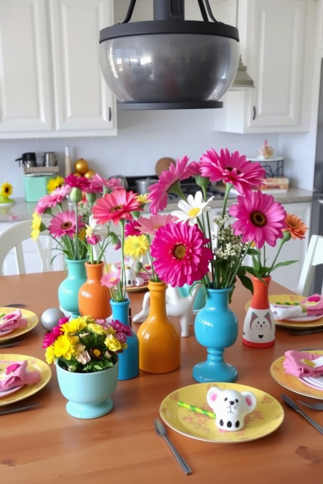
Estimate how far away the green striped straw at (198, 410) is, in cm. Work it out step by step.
Endpoints: (177, 402), (215, 416)
Physical size ≈ 8.4 cm
Size in the image = √((215 − 177)² + (416 − 402)²) = 40 px
Focal length ≈ 530 px
Depth = focal length × physical size / size in the image = 530 × 8.4 / 40 = 111.3 cm
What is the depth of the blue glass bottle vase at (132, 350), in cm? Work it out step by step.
Endpoints: (121, 301), (130, 379)
Physical size ≈ 18.6 cm
Size in the image = √((130 − 121)² + (379 − 301)²) = 79 px
Depth = focal length × physical size / size in the image = 530 × 18.6 / 79 = 124.8 cm
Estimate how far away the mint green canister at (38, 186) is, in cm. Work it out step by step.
Endpoints: (23, 176), (53, 176)
Physical size ≈ 18.5 cm
Size in the image = 53 − 23 = 30 px
Depth = focal length × physical size / size in the image = 530 × 18.5 / 30 = 326.8 cm
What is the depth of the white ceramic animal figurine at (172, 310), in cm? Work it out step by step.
Endpoints: (132, 318), (188, 335)
Physical size ≈ 15.9 cm
Size in the image = √((188 − 132)² + (335 − 318)²) = 59 px
Depth = focal length × physical size / size in the image = 530 × 15.9 / 59 = 142.8 cm
